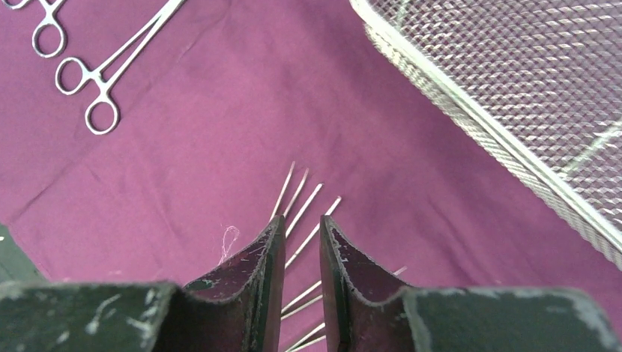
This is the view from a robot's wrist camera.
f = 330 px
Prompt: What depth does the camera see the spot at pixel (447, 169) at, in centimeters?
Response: I'd estimate 22.3 cm.

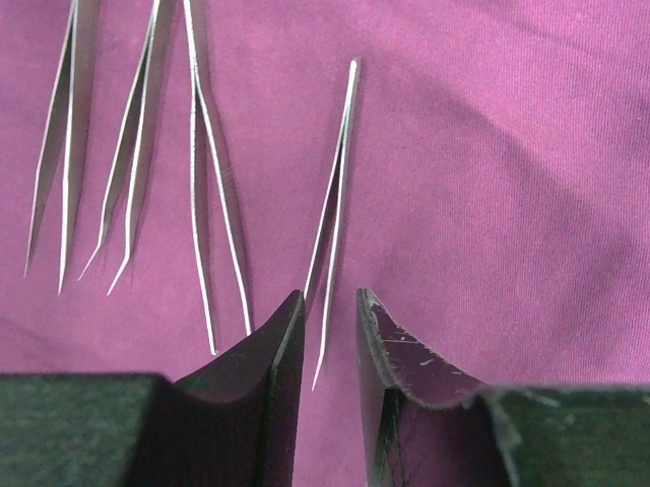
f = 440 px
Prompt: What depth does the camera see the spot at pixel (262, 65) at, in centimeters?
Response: I'd estimate 14.2 cm.

